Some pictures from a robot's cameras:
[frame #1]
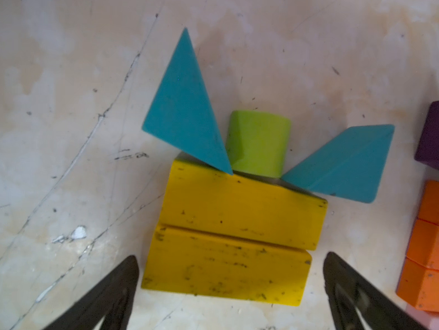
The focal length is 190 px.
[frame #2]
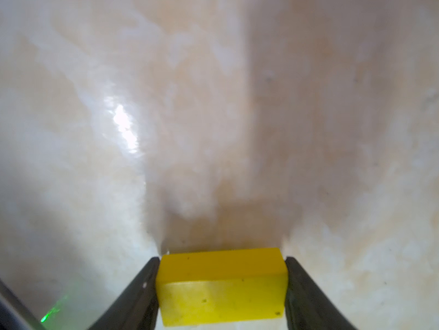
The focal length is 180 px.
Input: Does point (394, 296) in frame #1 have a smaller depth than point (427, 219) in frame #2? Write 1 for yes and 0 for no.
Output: 0
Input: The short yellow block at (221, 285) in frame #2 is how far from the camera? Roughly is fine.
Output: 8 centimetres
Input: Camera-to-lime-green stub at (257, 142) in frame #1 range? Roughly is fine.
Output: 9 centimetres
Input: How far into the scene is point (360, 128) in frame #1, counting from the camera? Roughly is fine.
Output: 11 centimetres
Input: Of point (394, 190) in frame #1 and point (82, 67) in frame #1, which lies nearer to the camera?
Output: Point (82, 67) in frame #1
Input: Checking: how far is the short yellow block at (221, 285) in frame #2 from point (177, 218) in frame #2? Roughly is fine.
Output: 4 centimetres
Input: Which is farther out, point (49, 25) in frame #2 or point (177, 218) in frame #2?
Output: Point (177, 218) in frame #2
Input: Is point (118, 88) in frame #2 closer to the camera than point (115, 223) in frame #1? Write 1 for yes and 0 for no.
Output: 1
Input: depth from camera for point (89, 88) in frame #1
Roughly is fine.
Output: 9 centimetres
